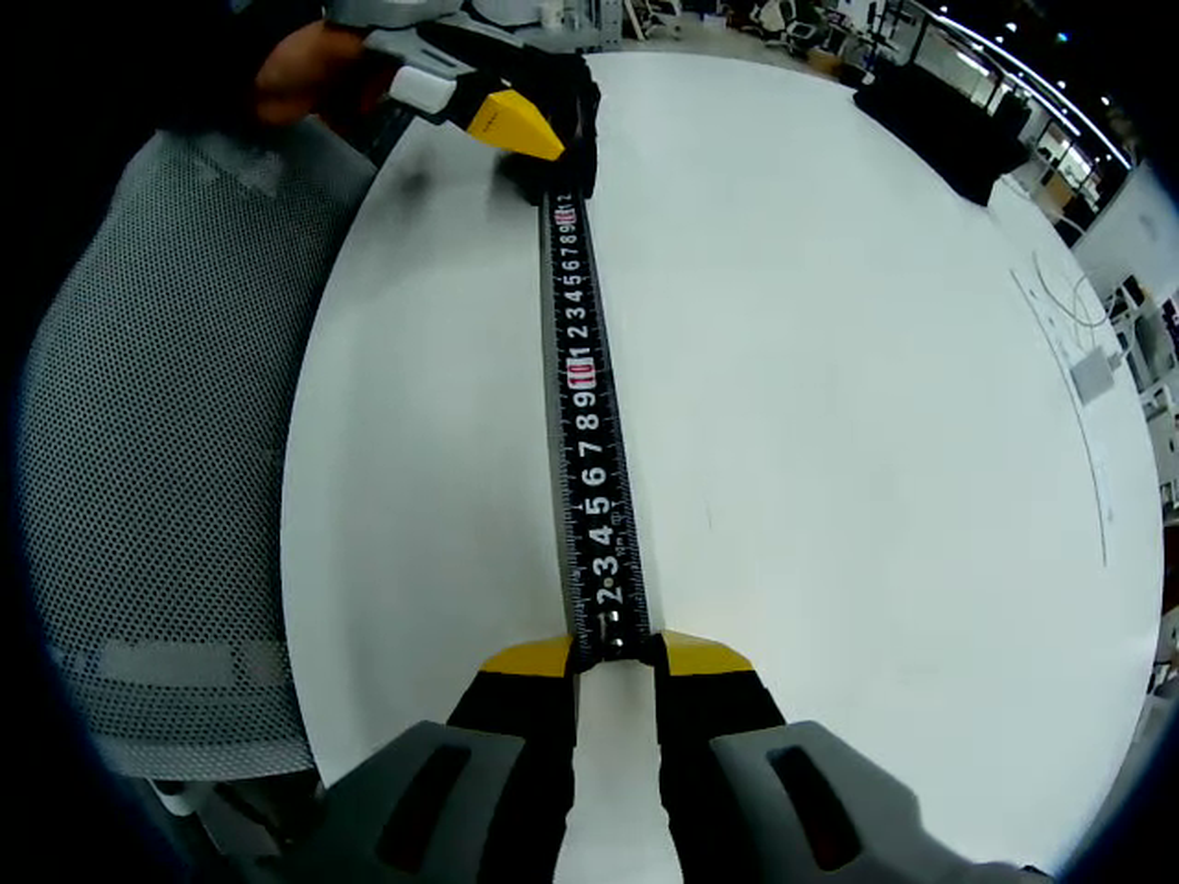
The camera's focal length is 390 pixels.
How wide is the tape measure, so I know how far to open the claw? Roughly 2.4cm
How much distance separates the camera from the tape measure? Roughly 12.9cm
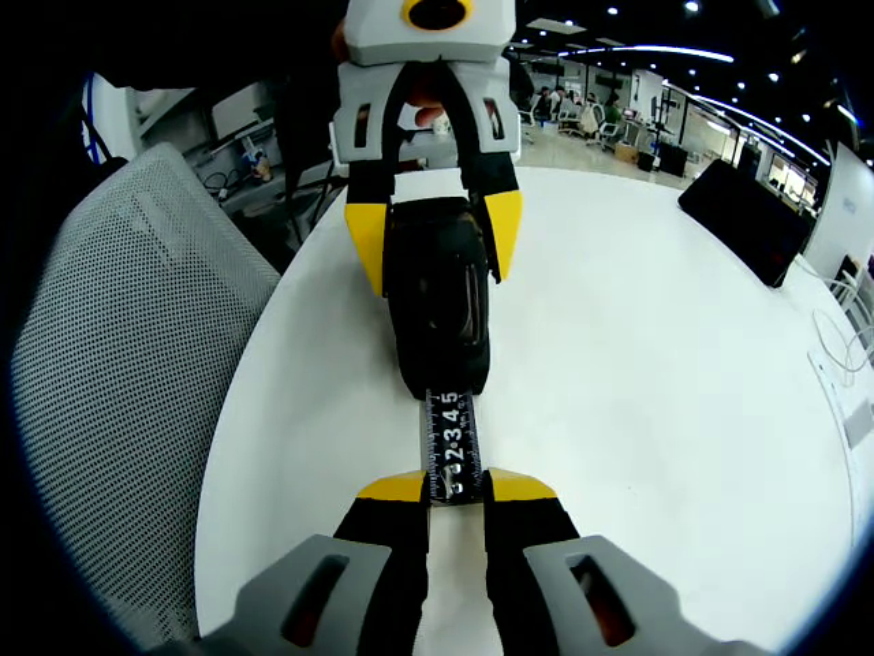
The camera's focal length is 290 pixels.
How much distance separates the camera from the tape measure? Roughly 12.5cm
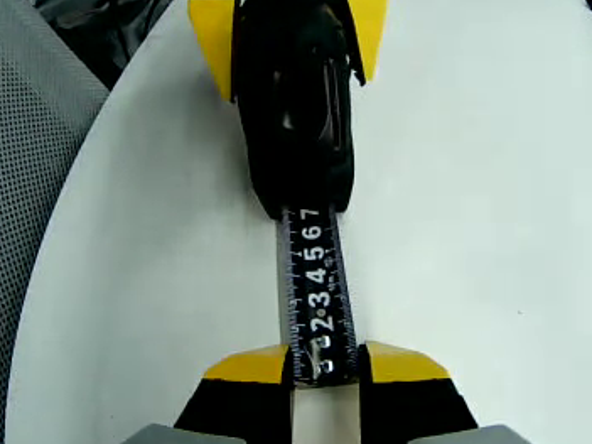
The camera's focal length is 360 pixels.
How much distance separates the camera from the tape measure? Roughly 13.5cm
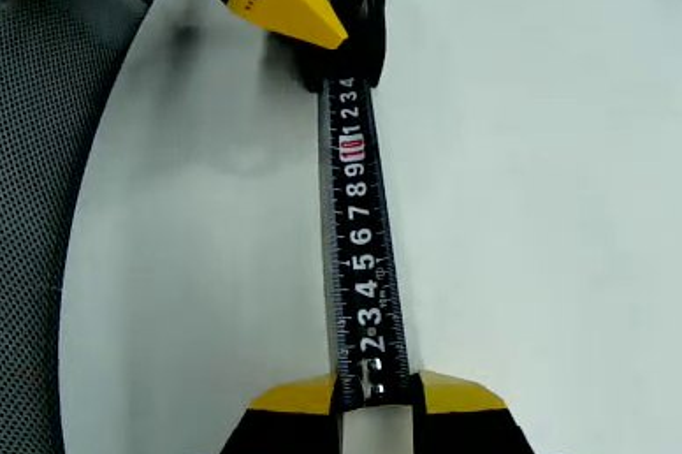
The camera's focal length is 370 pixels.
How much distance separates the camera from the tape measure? Roughly 11.9cm
